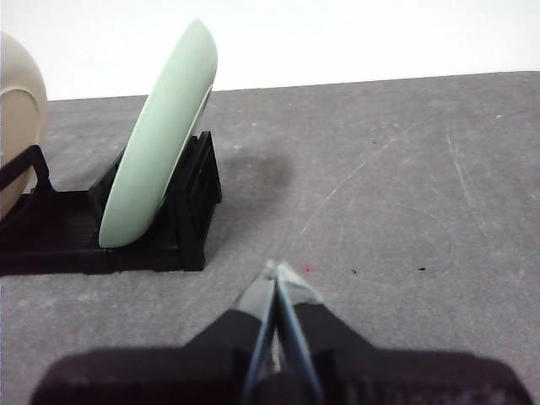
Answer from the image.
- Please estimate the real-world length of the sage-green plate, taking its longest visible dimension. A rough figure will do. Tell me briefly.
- Approximately 17 cm.
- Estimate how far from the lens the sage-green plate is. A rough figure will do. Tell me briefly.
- 23 cm from the camera.
